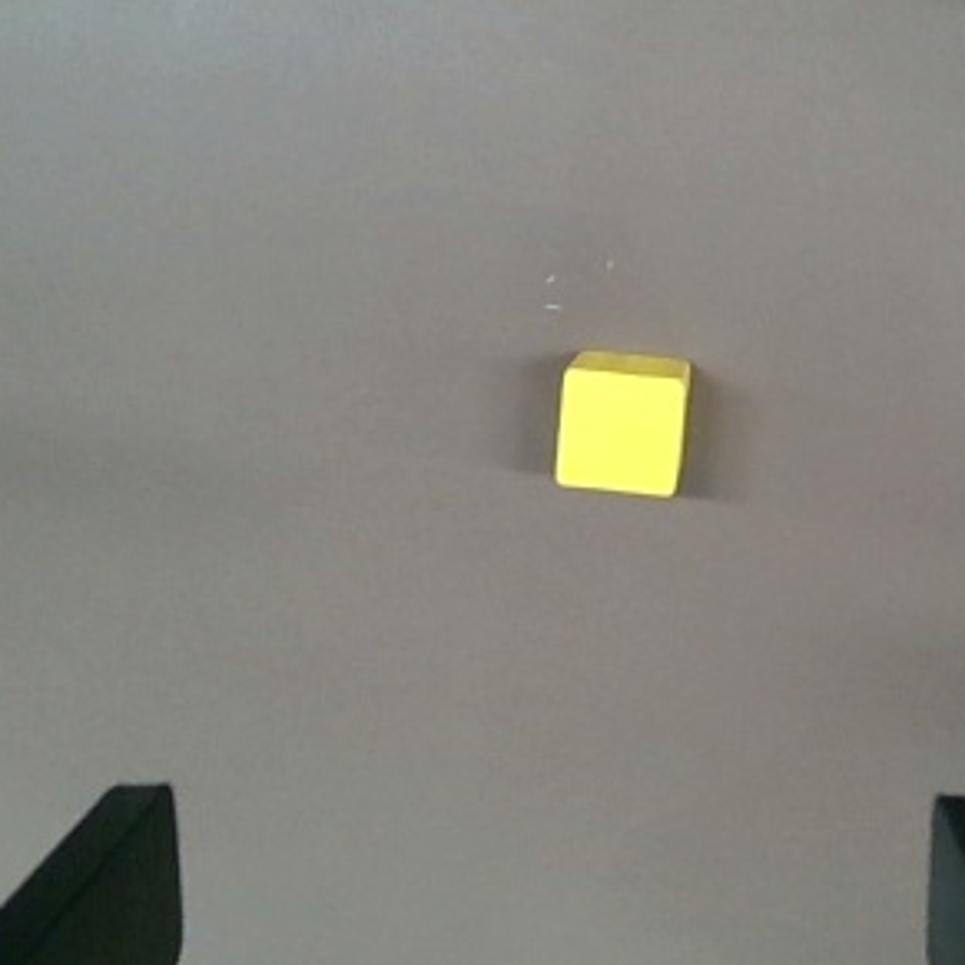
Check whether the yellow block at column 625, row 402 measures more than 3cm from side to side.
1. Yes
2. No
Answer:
1. Yes
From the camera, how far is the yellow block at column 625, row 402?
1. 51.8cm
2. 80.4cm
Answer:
1. 51.8cm
